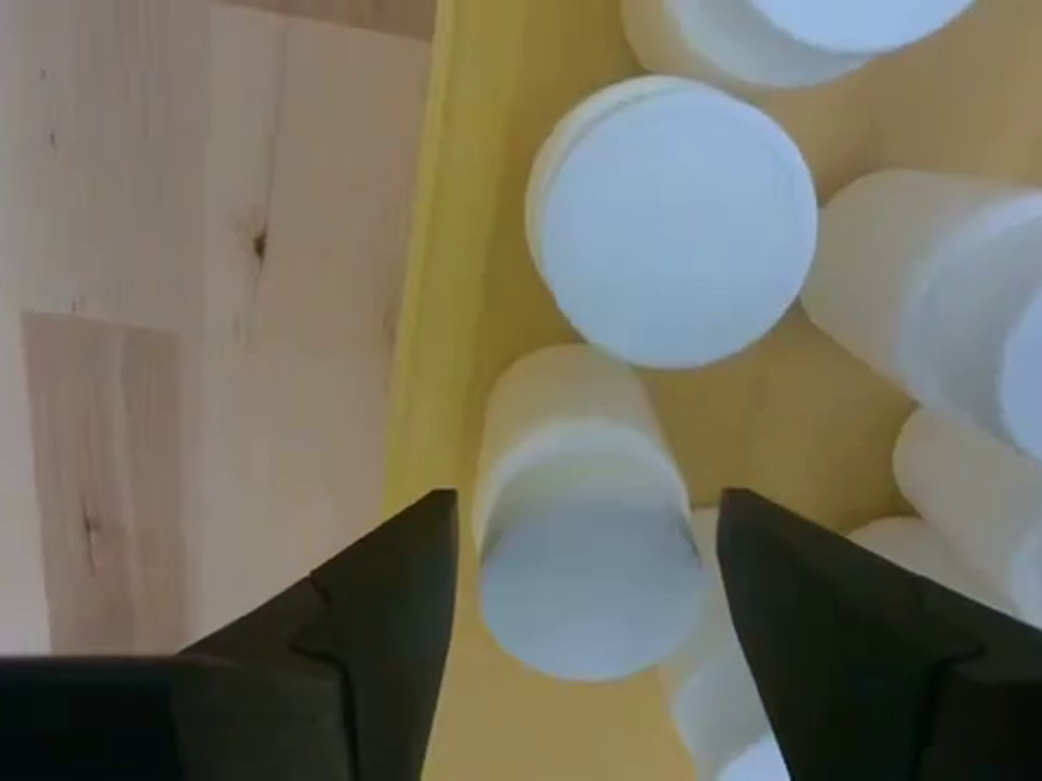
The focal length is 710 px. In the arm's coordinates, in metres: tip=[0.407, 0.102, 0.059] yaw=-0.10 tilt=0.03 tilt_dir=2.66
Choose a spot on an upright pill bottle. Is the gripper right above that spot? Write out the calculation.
Upright pill bottle: pixel (569, 545)
Spot straight below the gripper: (592, 514)
Error right in the picture ≈ -0.003 m
Error up in the picture ≈ -0.003 m
Picture right, in the arm's axes = (cos(yaw), sin(yaw)) = (cos(-0.10), sin(-0.10)) = (0.995, -0.100)
Picture up, in the arm's axes = (-sin(yaw), cos(yaw)) = (0.100, 0.995)
Move = error right × picture right + error up × picture up = -0.003 × (0.995, -0.100) + (-0.003) × (0.100, 0.995) = (-0.003, -0.003) m
Target = tip + move = (0.407, 0.102) + (-0.003, -0.003) = (0.404, 0.099) m
Distance to move = √((-0.003)² + (-0.003)²) = 0.004 m
Lined up (within 0.02 m)? 0.004 < 0.02, so yes
